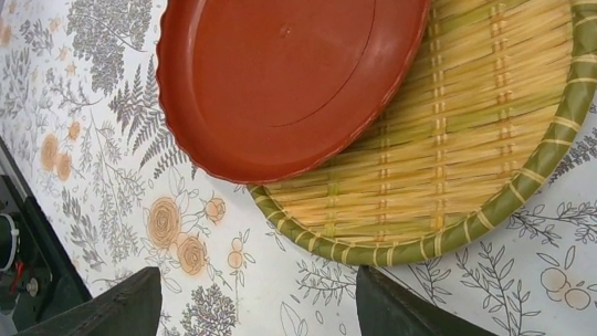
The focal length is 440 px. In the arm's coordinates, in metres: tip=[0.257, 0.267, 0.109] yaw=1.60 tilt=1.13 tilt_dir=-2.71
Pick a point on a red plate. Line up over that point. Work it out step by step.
Red plate: pixel (287, 46)
Going straight down, the gripper lands at: (378, 274)
Gap right in the picture ≈ -0.033 m
Gap up in the picture ≈ 0.121 m
Picture right, in the arm's axes = (cos(yaw), sin(yaw)) = (cos(1.60), sin(1.60)) = (-0.029, 1.000)
Picture up, in the arm's axes = (-sin(yaw), cos(yaw)) = (-1.000, -0.029)
Move = gap right × picture right + gap up × picture up = -0.033 × (-0.029, 1.000) + 0.121 × (-1.000, -0.029) = (-0.120, -0.037) m
Target = tip + move = (0.257, 0.267) + (-0.120, -0.037) = (0.137, 0.230) m
Length of the move = √((-0.120)² + (-0.037)²) = 0.126 m
Already lined up (within 0.02 m)? 0.126 ≥ 0.02, so no
